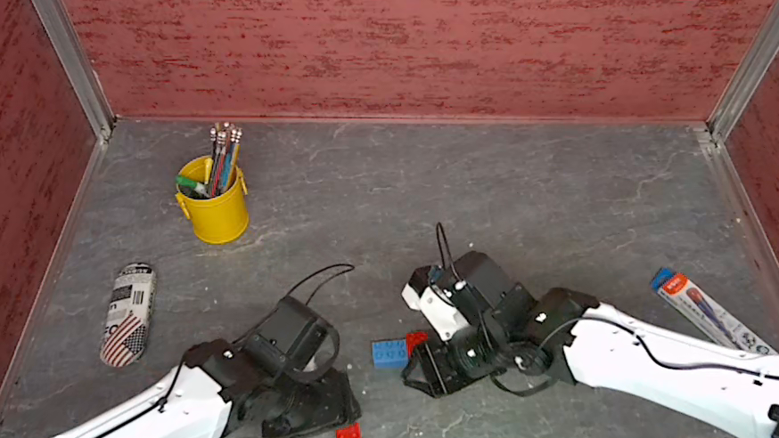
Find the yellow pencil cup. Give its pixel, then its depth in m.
(223, 217), 1.036 m
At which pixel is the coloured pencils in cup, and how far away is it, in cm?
(226, 138), 97.0 cm
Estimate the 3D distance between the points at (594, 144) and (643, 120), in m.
0.133
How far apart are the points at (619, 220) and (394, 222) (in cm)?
38.5
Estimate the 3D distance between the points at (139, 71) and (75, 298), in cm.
42.6
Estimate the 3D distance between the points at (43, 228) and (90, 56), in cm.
31.6
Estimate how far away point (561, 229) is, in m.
1.090
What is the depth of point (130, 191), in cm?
113.3
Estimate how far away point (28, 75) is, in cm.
101.4
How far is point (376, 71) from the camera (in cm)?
116.4
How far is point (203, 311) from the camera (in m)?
0.985
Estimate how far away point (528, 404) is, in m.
0.893
